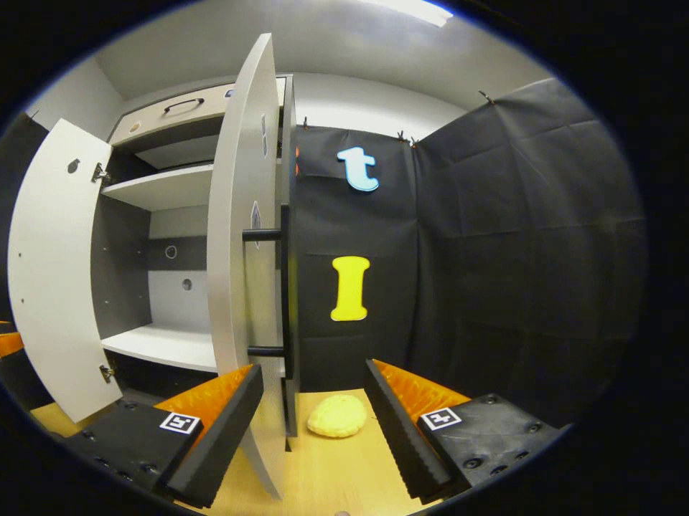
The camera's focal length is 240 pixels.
Q: what is distance between the surface at <306, 390> and the surface at <336, 416>
A: approx. 49.7 centimeters
Q: Report the depth value at the surface at <306, 390>.
A: approx. 91.1 centimeters
Q: What's the camera depth reading for the surface at <482, 250>?
A: approx. 78.4 centimeters
Q: Which one is less deep in the scene, the surface at <336, 416> or the surface at <389, 282>?
A: the surface at <336, 416>
Q: The surface at <452, 318> or the surface at <136, 264>, farther from camera?
A: the surface at <452, 318>
Q: What's the straight distance from the surface at <218, 218> over to the surface at <482, 250>?
A: approx. 90.8 centimeters
